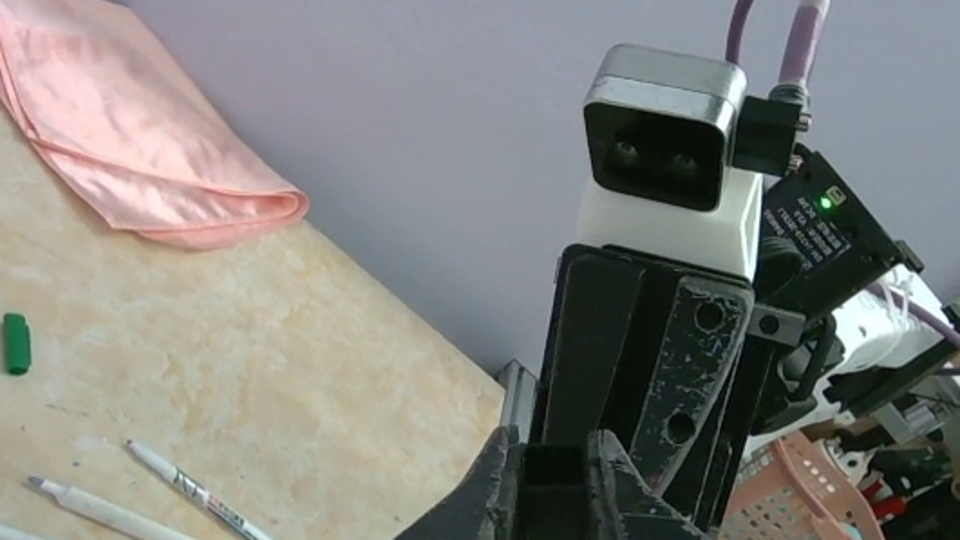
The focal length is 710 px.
> from the fingertips, is the green cap located at (18,342) under 200 millimetres away
Answer yes or no.
no
